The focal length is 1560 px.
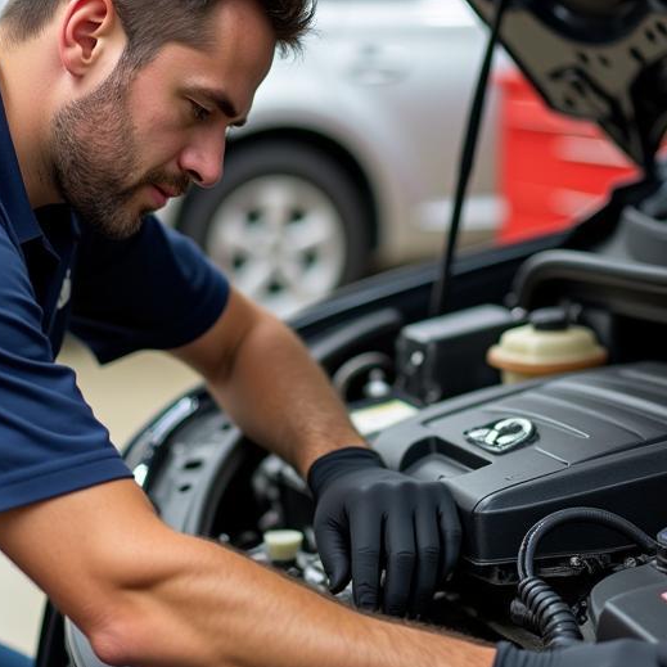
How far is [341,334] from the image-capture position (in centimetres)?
228

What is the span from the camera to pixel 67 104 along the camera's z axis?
58.9 inches

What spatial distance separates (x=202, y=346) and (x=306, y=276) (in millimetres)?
3036

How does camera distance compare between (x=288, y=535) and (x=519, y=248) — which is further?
(x=519, y=248)

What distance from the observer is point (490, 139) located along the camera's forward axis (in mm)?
5083

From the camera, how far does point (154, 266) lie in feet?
6.36

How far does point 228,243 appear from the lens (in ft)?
16.1

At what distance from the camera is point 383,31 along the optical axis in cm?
497

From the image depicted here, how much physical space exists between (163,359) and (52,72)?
11.9 feet

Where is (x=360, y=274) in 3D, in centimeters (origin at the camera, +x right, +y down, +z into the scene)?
(9, -19, 514)

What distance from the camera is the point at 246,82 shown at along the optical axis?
1519 mm

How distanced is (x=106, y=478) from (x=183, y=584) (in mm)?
104

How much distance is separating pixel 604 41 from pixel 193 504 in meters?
0.85

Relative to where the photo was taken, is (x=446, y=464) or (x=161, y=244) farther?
(x=161, y=244)

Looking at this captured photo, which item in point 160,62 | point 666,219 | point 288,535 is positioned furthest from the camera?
point 666,219

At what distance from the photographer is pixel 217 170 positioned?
5.06ft

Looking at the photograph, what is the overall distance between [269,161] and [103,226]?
335 cm

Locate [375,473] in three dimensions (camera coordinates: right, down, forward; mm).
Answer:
(44, 146, 1635)

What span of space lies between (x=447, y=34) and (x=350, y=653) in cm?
397

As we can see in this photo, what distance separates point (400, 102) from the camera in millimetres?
4967

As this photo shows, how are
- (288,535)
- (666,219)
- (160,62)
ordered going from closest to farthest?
(160,62)
(288,535)
(666,219)

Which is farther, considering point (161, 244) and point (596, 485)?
point (161, 244)

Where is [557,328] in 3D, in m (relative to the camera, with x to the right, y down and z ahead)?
(0.28, -0.01, 2.02)
